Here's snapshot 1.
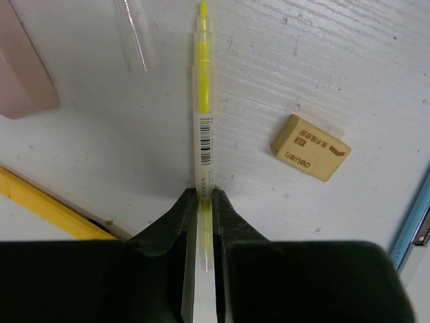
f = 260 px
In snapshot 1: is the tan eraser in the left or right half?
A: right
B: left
A

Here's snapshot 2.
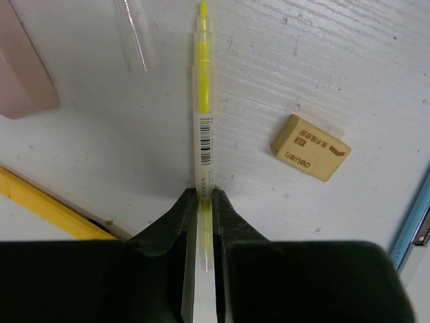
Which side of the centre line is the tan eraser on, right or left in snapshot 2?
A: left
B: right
B

